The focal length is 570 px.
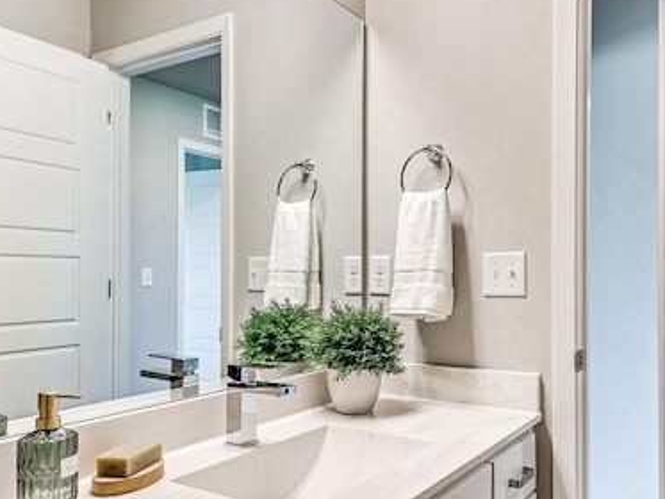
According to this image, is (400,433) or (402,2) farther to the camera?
(402,2)

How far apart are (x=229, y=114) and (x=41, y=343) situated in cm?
67

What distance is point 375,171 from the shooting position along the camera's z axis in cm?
173

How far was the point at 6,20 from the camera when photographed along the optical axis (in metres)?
1.03

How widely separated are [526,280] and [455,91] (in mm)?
558

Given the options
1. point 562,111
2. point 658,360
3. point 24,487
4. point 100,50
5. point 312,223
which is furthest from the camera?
point 658,360

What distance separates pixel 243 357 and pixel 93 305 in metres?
0.41

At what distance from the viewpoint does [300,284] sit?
1.61m

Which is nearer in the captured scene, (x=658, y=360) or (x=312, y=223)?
(x=312, y=223)

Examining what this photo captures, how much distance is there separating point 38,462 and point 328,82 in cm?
121

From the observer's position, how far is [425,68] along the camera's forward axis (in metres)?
1.63

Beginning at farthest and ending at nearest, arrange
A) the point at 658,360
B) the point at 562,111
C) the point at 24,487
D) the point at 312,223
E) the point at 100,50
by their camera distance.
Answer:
the point at 658,360 > the point at 312,223 > the point at 562,111 > the point at 100,50 > the point at 24,487

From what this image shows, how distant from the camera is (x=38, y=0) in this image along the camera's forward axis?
1081mm

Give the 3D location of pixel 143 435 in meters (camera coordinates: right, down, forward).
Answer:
(-0.35, 0.35, 1.13)

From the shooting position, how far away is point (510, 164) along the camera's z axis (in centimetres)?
146

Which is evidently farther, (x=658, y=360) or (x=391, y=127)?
(x=658, y=360)

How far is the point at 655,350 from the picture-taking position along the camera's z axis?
2.18 m

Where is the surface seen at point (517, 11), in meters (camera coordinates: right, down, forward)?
(0.49, -0.62, 1.47)

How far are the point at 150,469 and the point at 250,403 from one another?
0.27 meters

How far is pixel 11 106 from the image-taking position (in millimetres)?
1034

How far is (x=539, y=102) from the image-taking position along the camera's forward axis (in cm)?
142

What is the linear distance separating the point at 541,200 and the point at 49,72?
108cm

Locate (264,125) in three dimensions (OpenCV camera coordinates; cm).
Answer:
(-17, -32, 153)
